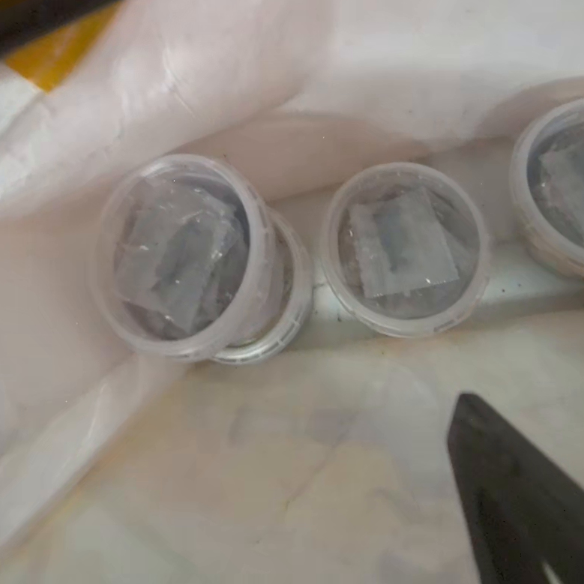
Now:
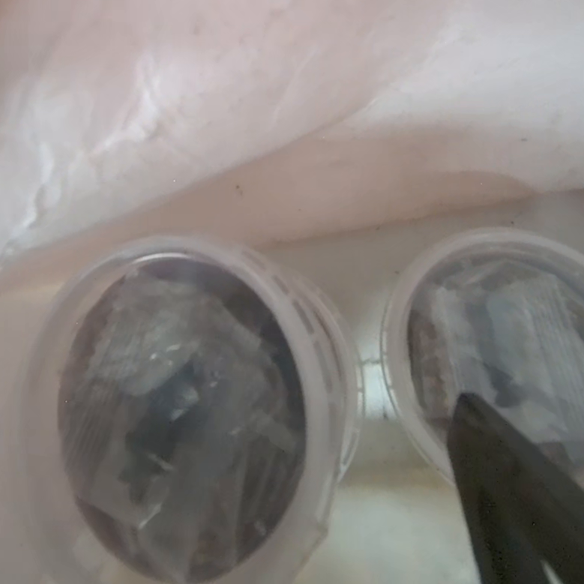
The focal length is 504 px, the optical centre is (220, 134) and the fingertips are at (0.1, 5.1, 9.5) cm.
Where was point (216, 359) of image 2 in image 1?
[205, 219]
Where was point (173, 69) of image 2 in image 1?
[179, 57]
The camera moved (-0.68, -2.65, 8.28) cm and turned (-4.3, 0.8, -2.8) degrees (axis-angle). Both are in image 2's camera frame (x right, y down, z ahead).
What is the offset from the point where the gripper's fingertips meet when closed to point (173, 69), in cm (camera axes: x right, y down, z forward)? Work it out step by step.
In image 1: (179, 57)
Lens distortion: small
With the camera's turn undone = (179, 57) rotated by (4.3, -0.8, 2.8) degrees = (176, 16)
Shift in y = 16 - 69 = -53 px
Pixels from centre = 16 - 134 = -118 px
Depth = (focal length * move down - pixels from centre * move ahead) / shift = (504 * (-2.65) - (-118) * 8.28) / (-53) = (-1335.6 - (-977.04)) / (-53) = -358.56 / (-53) = 6.8 cm
Right of the camera = (x - centre x) * depth / focal length = (173 - 220) * 6.8 / 504 = -0.6 cm
Down from the camera = (y - centre y) * depth / focal length = (69 - 134) * 6.8 / 504 = -0.9 cm
From the fingertips = (right, down, depth) - fingertips = (-0.6, -0.9, 6.8) - (0.1, 5.1, 9.5) = (-0.7, -6.0, -2.7) cm
Between the fingers? no
